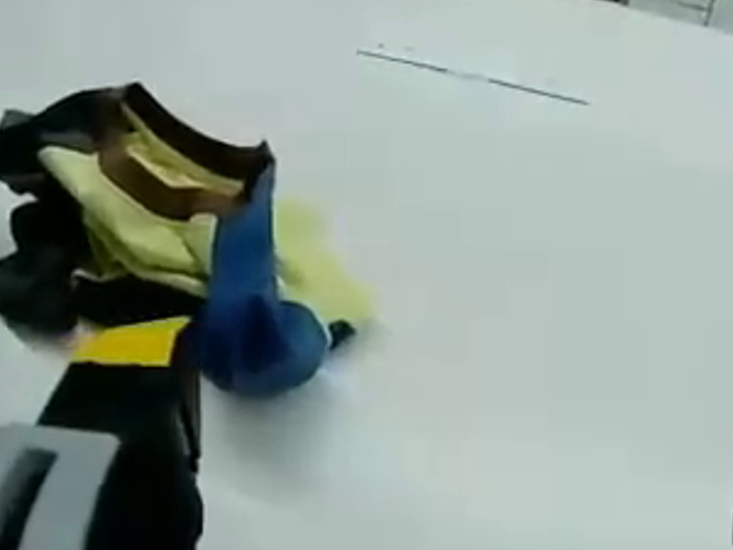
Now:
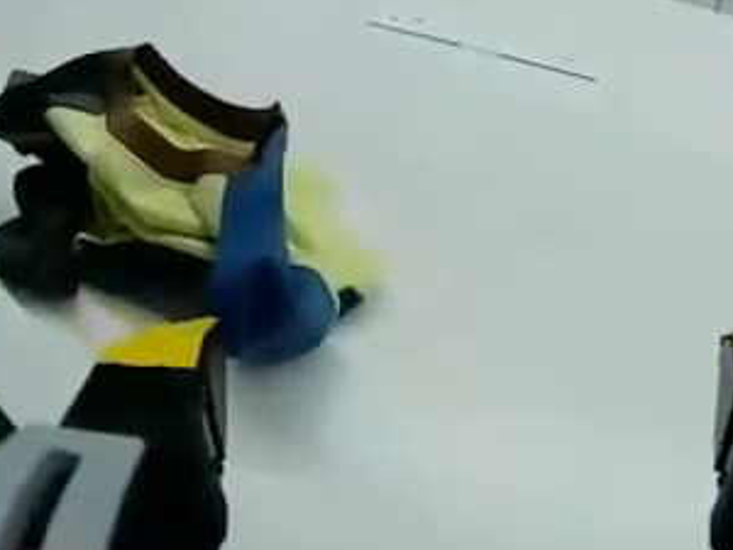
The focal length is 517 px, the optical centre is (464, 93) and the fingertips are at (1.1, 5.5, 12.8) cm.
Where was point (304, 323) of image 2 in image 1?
[295, 360]
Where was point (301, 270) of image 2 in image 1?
[292, 306]
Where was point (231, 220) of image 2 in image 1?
[222, 259]
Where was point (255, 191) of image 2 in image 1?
[245, 231]
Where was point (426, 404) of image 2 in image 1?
[417, 432]
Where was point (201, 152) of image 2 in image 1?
[192, 190]
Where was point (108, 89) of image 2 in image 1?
[100, 127]
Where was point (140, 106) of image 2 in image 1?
[131, 144]
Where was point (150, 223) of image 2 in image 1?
[144, 261]
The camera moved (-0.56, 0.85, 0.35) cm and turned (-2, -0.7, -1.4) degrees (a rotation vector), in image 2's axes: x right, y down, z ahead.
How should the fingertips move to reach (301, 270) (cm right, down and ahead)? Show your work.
In image 1: (292, 306)
Lens distortion: too large to triangulate
Estimated depth ≈ 20.6 cm
Right of the camera ≈ -7.0 cm
Down from the camera ≈ 7.6 cm
Offset = (right, down, depth) - fingertips = (-7.0, 7.6, 20.6) - (1.1, 5.5, 12.8) = (-8.1, 2.1, 7.8) cm
If I closed now, would that point be between the fingertips? no
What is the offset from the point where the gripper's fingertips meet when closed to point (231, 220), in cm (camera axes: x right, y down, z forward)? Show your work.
In image 1: (222, 259)
Lens distortion: too large to triangulate
Estimated depth ≈ 19.4 cm
Right of the camera ≈ -9.6 cm
Down from the camera ≈ 5.3 cm
Offset = (right, down, depth) - fingertips = (-9.6, 5.3, 19.4) - (1.1, 5.5, 12.8) = (-10.7, -0.2, 6.6) cm
If I closed now, would that point be between the fingertips? no
